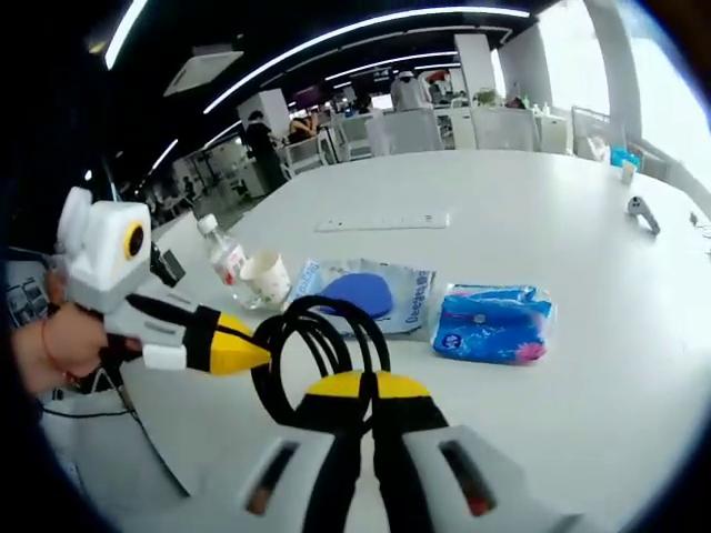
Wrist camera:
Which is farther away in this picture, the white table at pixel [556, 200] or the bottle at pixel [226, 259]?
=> white table
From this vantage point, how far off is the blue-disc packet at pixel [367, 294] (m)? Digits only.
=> 0.320
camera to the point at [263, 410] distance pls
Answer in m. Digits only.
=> 0.228
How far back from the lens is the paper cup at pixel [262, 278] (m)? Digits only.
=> 0.305
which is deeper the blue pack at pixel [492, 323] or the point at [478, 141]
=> point at [478, 141]
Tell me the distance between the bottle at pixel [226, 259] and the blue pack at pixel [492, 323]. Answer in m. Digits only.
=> 0.375
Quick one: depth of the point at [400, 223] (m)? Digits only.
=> 0.466
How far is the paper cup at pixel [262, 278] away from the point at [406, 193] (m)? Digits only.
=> 0.422
